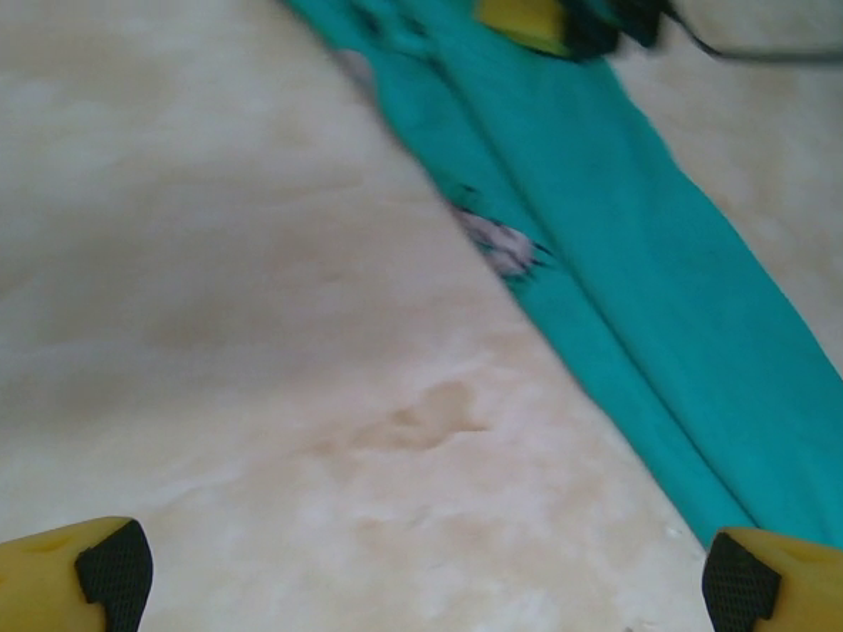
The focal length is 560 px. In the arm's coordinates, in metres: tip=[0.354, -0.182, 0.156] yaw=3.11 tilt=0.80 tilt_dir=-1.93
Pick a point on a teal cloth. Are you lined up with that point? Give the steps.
Teal cloth: at (657, 306)
Going straight down, the gripper lands at: (315, 529)
Error right in the image: about 0.172 m
Error up in the image: about 0.110 m
Image right, in the arm's axes = (cos(yaw), sin(yaw)) = (cos(3.11), sin(3.11)) = (-1.000, 0.032)
Image up, in the arm's axes = (-sin(yaw), cos(yaw)) = (-0.032, -1.000)
Move = error right * image right + error up * image up = 0.172 * (-1.000, 0.032) + 0.110 * (-0.032, -1.000) = (-0.176, -0.104) m
Goal = tip + move = (0.354, -0.182) + (-0.176, -0.104) = (0.178, -0.286) m
Distance to move = sqrt((-0.176)^2 + (-0.104)^2) = 0.204 m
Lined up (within 0.02 m)? 0.204 >= 0.02, so no
